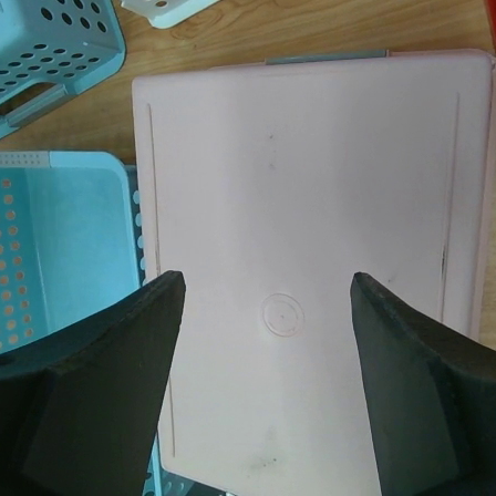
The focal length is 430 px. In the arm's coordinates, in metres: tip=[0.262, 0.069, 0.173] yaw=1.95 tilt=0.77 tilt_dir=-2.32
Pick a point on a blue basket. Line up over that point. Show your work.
Blue basket: pixel (18, 28)
Where the gripper would land: (330, 240)
Offset right in the image ≈ -0.208 m
Offset up in the image ≈ 0.123 m
Image right, in the arm's axes = (cos(yaw), sin(yaw)) = (cos(1.95), sin(1.95)) = (-0.370, 0.929)
Image up, in the arm's axes = (-sin(yaw), cos(yaw)) = (-0.929, -0.370)
Move = offset right × image right + offset up × image up = -0.208 × (-0.370, 0.929) + 0.123 × (-0.929, -0.370) = (-0.037, -0.239) m
Goal = tip + move = (0.262, 0.069) + (-0.037, -0.239) = (0.225, -0.170) m
Length of the move = √((-0.037)² + (-0.239)²) = 0.242 m
Lined up before moving (within 0.02 m)? 0.242 ≥ 0.02, so no
